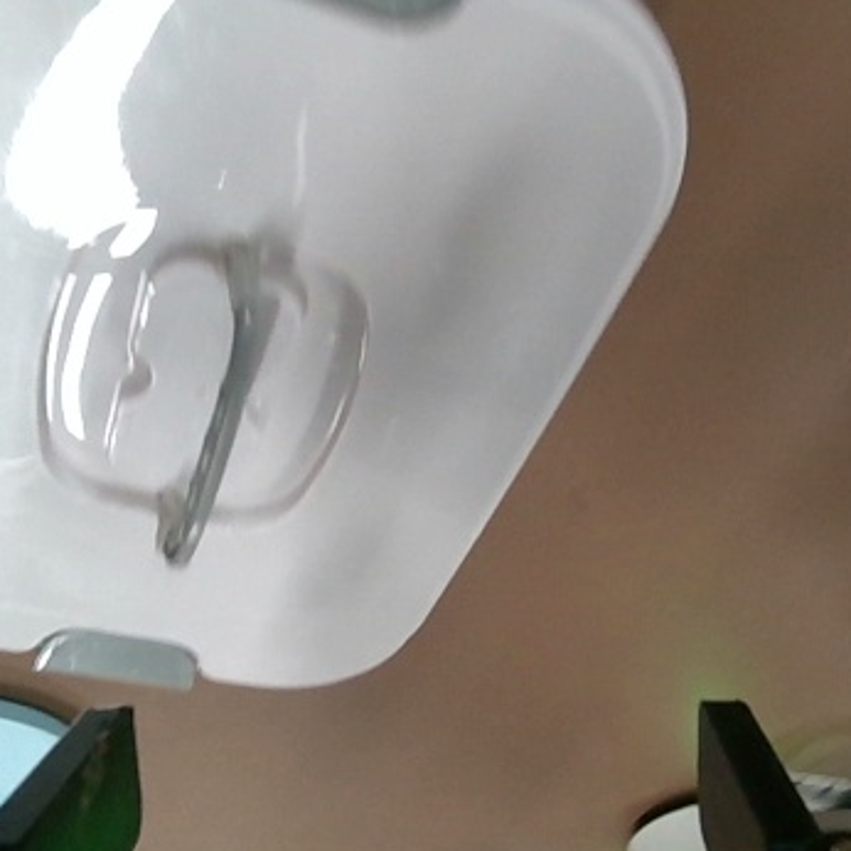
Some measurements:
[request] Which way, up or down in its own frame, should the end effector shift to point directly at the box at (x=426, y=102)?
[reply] Up.
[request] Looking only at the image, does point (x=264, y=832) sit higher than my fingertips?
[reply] Nope.
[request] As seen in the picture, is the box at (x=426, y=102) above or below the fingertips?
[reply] Above.
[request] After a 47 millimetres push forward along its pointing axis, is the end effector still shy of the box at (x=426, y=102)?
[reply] Yep.
